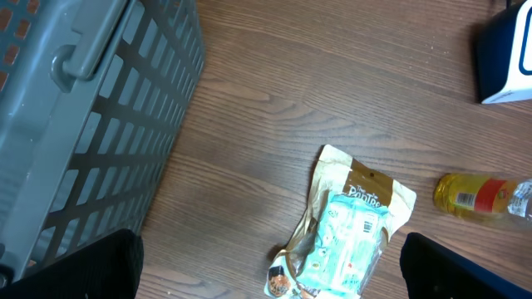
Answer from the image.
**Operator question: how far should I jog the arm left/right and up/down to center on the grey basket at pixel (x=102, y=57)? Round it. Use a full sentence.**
Pointing the fingers straight at the grey basket calls for a shift of 8 centimeters to the left and 5 centimeters up.

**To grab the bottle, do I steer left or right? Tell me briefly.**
The bottle lies to the gripper's right.

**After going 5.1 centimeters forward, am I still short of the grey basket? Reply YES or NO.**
YES

